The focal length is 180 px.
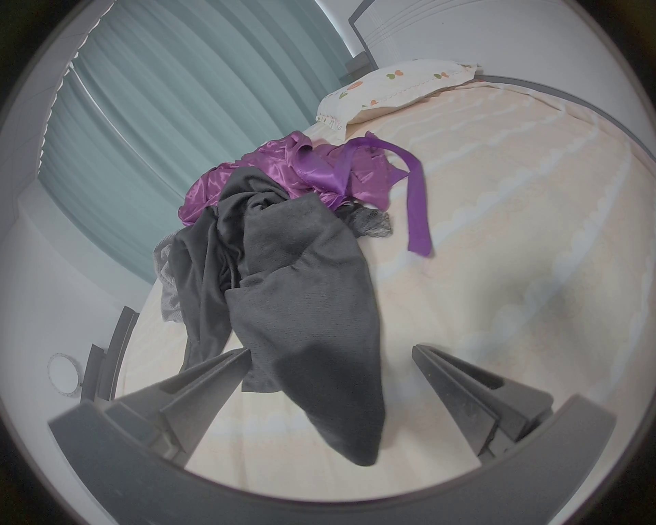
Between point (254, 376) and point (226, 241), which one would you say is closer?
point (254, 376)

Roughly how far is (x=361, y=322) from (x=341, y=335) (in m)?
0.015

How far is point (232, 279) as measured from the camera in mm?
185

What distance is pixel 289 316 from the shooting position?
12.7 cm

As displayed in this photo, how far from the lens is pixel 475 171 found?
0.132m

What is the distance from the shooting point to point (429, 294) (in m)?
0.104

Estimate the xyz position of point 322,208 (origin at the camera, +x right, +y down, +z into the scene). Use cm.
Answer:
(-0.4, -4.5, 14.2)

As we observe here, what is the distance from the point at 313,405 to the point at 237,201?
22.9 cm

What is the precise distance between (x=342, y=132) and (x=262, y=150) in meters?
0.222

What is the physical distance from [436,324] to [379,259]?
0.215 feet

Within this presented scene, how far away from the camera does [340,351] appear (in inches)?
3.97

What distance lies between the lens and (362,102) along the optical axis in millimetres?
335

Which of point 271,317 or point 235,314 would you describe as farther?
point 235,314

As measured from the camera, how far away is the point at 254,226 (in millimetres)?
163

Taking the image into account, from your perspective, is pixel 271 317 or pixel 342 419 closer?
pixel 342 419

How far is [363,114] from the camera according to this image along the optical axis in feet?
1.110

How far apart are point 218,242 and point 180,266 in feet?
0.210

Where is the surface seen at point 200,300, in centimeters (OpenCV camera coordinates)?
(-14.7, 4.4, 17.4)

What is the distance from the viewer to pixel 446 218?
0.125 metres

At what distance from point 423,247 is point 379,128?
1.062 ft

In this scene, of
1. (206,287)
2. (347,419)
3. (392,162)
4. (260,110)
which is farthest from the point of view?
(260,110)

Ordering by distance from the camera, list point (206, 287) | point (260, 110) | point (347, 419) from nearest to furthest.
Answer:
point (347, 419), point (206, 287), point (260, 110)

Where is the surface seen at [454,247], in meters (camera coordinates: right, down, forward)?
(0.091, -0.011, 0.109)
